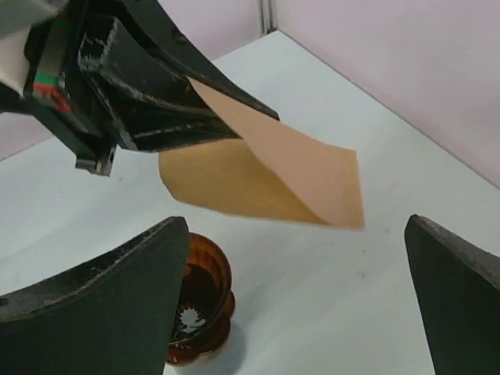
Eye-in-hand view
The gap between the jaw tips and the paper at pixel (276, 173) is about 4.7 centimetres.
